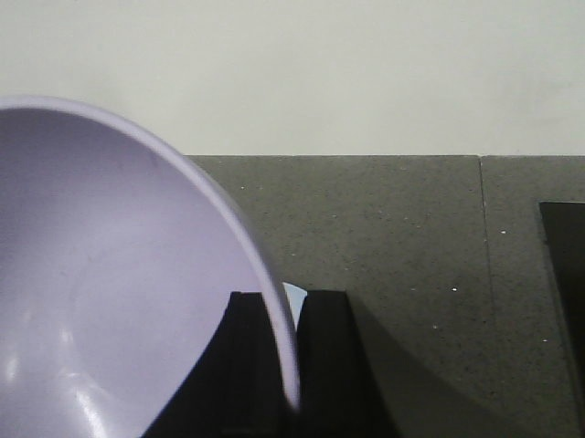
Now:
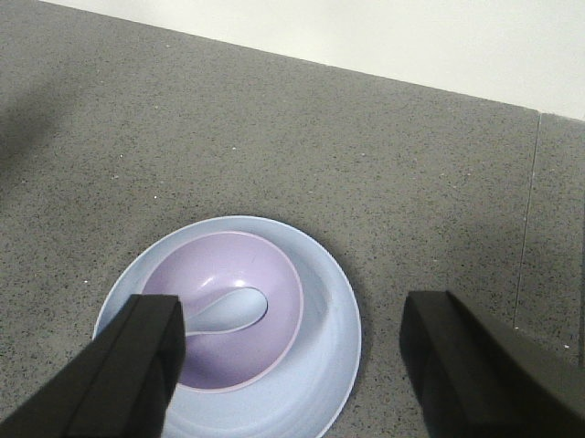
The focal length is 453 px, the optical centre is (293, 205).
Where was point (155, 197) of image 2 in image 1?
hidden
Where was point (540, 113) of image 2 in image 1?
[480, 156]
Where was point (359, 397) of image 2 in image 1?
hidden
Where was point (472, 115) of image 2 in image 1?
[422, 169]
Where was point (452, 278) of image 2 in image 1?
[431, 300]
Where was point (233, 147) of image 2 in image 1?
hidden
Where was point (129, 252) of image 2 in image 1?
hidden
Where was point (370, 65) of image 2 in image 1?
[328, 147]
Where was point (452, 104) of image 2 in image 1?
[403, 164]
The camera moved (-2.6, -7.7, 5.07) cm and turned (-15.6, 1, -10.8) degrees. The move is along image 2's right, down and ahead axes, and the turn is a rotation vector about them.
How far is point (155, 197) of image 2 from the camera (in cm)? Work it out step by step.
Same point in image 1: hidden, so can't triangulate
Depth ≈ 50.0 cm
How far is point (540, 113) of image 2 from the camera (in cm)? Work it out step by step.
Same point in image 1: (480, 156)
Lens distortion: small
With the camera's turn undone = (480, 156) rotated by (15.6, -1, 10.8) degrees = (500, 64)
Parallax in y = 64 − 113 = -49 px
Pixels from centre = 64 − 205 = -141 px
Depth = (focal length × move down − pixels from centre × move ahead) ÷ parallax = (453 × (-7.7) − (-141) × 5.07) ÷ (-49) = (-3488.1 − (-714.87)) ÷ (-49) = -2773.23 ÷ (-49) = 56.6 cm
